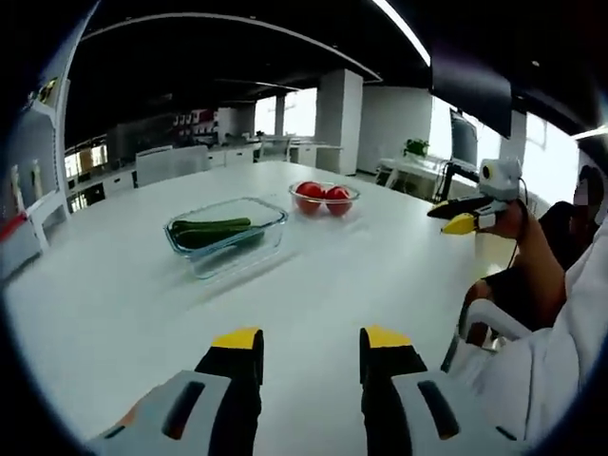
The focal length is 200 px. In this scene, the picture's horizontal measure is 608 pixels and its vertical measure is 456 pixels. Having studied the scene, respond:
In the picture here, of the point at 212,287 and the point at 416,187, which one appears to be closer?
the point at 212,287

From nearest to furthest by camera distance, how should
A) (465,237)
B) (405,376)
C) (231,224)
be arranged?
(405,376), (231,224), (465,237)

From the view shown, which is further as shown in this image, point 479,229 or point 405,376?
point 479,229

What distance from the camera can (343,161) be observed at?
13.846ft

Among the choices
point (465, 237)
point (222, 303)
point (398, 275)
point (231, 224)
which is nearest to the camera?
point (222, 303)

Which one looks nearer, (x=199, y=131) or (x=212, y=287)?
(x=212, y=287)

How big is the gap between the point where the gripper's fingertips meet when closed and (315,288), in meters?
0.142

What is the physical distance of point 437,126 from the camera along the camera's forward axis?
3297 mm

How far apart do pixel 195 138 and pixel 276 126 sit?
266.9 centimetres

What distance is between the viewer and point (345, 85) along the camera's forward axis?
11.217 feet

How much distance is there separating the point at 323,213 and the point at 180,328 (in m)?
0.399

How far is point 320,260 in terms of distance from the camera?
1.051ft

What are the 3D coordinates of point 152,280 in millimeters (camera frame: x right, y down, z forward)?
(-246, 78, 234)

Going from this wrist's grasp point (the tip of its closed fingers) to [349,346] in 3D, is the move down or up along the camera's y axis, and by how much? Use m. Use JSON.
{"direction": "down", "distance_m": 0.071}

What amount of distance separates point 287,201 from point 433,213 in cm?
38.1

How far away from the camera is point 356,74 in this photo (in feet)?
11.332

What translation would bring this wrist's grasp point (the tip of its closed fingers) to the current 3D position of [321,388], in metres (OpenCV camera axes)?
(0.013, 0.092, 0.017)

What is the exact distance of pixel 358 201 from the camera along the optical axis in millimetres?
594

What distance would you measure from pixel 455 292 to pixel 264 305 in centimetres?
29.2

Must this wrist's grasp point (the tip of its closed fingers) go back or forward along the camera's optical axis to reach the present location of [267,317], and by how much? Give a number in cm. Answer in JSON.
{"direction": "forward", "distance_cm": 8.9}

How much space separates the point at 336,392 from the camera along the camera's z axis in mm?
136

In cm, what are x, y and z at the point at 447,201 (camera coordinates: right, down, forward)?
(25.6, -5.4, 30.8)

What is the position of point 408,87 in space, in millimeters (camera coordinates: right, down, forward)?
(2288, -3351, 3400)

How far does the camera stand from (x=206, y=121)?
4969 millimetres

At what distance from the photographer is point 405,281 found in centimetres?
27.9

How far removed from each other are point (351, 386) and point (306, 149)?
3.166 m

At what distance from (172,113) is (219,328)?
21.606ft
